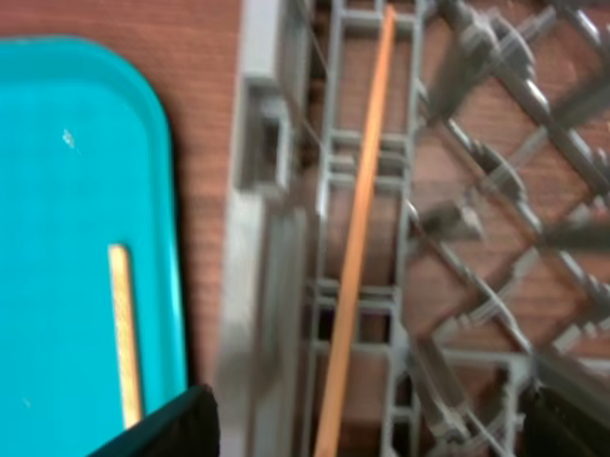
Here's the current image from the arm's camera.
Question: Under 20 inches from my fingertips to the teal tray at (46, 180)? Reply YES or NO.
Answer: YES

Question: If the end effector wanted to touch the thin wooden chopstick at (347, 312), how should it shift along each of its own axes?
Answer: left 0.4 inches; down 1.4 inches; forward 3.6 inches

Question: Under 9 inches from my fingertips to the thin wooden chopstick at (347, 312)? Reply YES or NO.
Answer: YES

